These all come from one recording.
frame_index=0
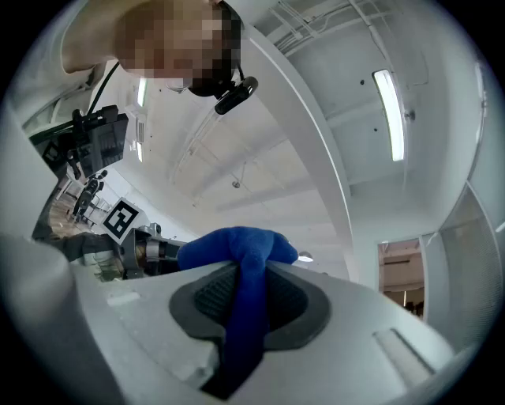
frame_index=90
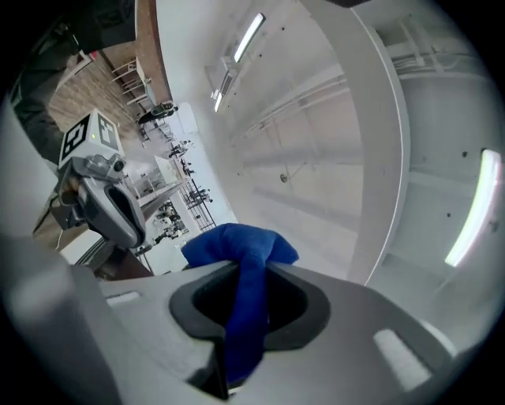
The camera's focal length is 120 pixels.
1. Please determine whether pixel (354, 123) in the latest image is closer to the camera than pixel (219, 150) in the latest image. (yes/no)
yes
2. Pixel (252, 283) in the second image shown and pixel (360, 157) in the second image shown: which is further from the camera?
The farther one is pixel (360, 157) in the second image shown.
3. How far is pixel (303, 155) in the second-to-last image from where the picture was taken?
About 84 cm.
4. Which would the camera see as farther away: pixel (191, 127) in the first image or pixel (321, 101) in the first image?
Farther: pixel (191, 127) in the first image
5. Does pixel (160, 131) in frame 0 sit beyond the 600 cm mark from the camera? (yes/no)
no
